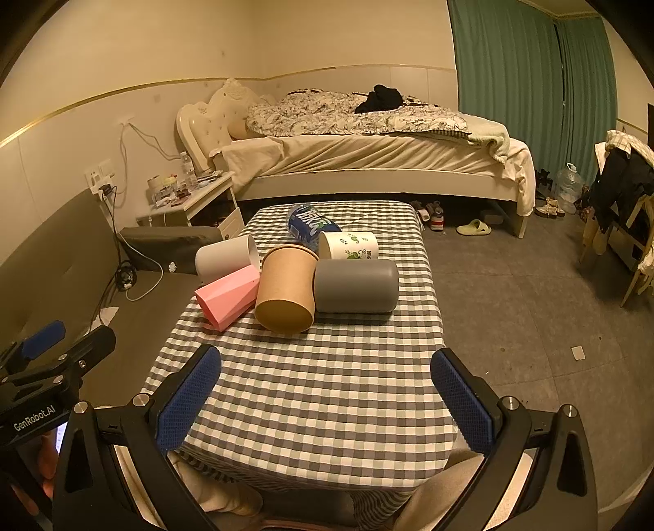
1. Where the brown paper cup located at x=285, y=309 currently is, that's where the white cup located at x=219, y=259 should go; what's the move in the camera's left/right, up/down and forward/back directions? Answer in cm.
Right: 12.6 cm, down: 6.5 cm, back: 9.5 cm.
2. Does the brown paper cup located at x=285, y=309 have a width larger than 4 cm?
Yes.
